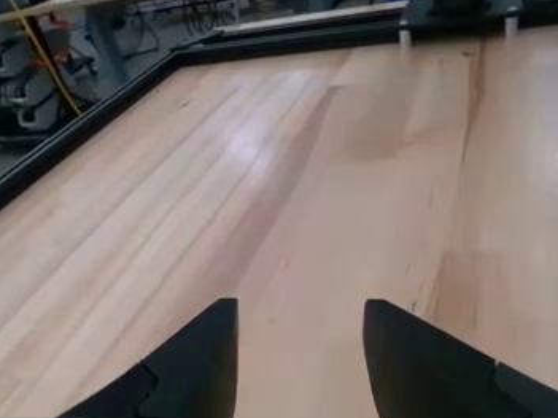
Please verify whether the lens is less than 590 cm from the point at (8, 129). Write 1 for yes and 0 for no. 1
Nearer to camera: the point at (102, 193), or the point at (460, 42)? the point at (102, 193)
Checking: how far is the point at (530, 24) from my camera right now? Round it. Looks like 58 cm.
Can you tell me which is farther away, the point at (398, 299) or the point at (166, 104)? The point at (166, 104) is deeper.
